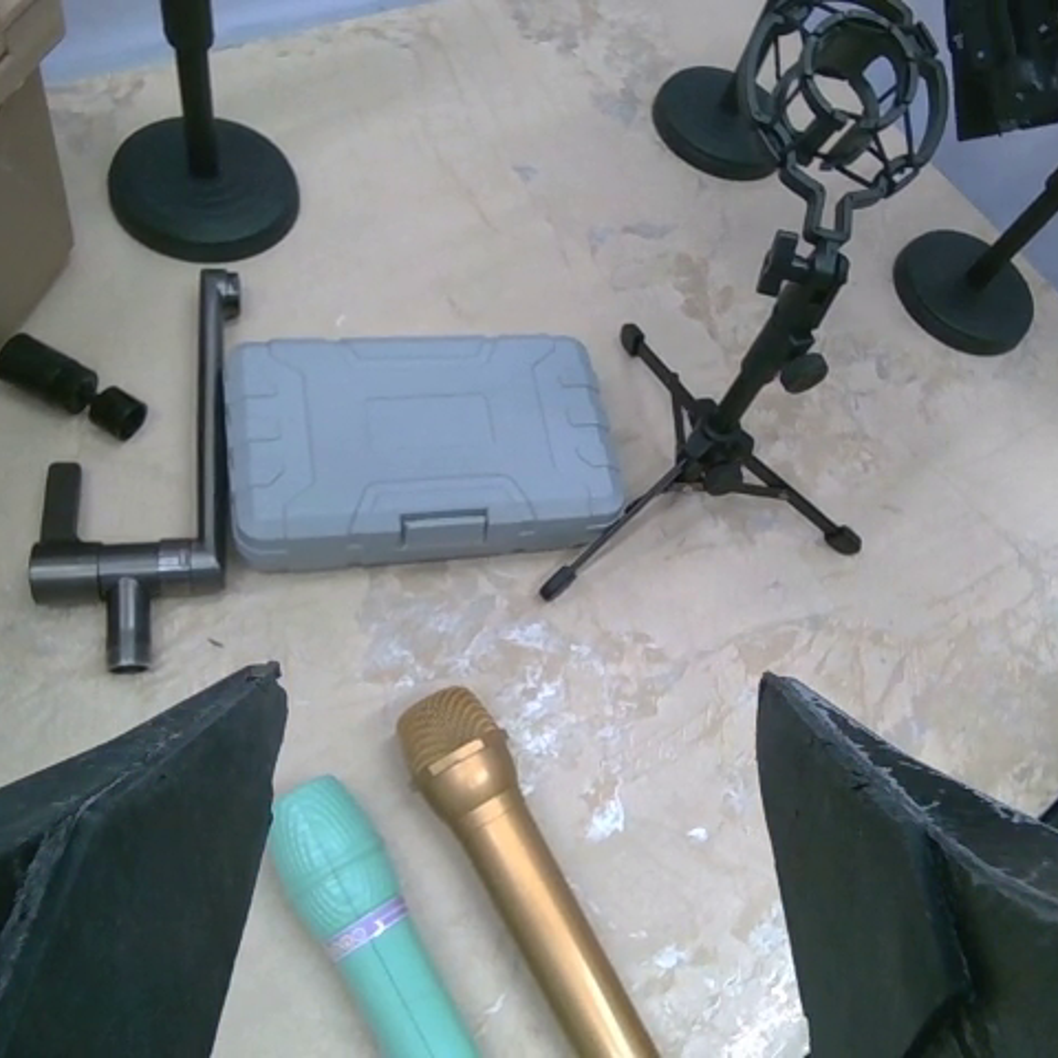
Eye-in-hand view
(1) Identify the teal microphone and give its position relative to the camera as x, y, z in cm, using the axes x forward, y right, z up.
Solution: 38.5, -9.7, -13.6
